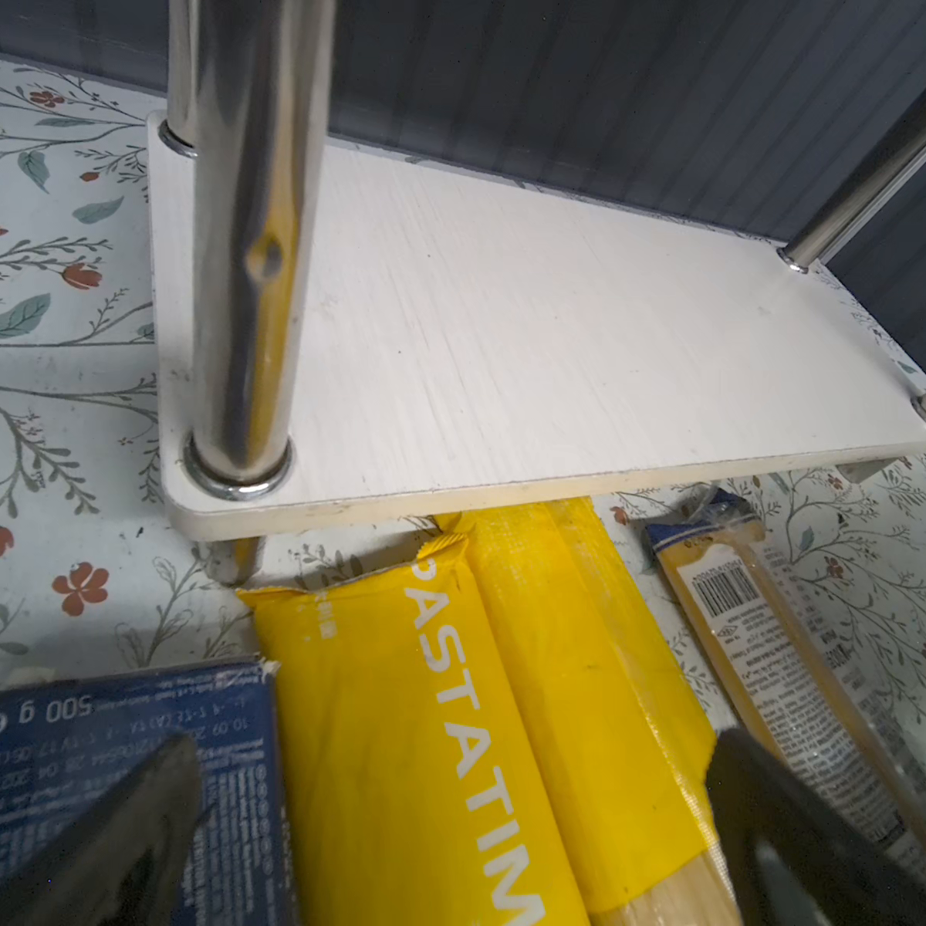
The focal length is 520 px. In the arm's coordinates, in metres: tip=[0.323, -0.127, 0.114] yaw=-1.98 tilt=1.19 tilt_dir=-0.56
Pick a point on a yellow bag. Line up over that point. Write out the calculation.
Yellow bag: at (372, 761)
Spot straight below the gripper: (364, 816)
Error right in the image ~ 0.001 m
Error up in the image ~ 0.013 m
Image right, in the arm's axes = (cos(yaw), sin(yaw)) = (cos(-1.98), sin(-1.98)) = (-0.398, -0.917)
Image up, in the arm's axes = (-sin(yaw), cos(yaw)) = (0.917, -0.398)
Move = error right * image right + error up * image up = 0.001 * (-0.398, -0.917) + 0.013 * (0.917, -0.398) = (0.012, -0.006) m
Goal = tip + move = (0.323, -0.127) + (0.012, -0.006) = (0.335, -0.133) m
Length of the move = sqrt(0.012**2 + (-0.006)**2) = 0.013 m
Lined up already (within 0.02 m)? 0.013 < 0.02, so yes
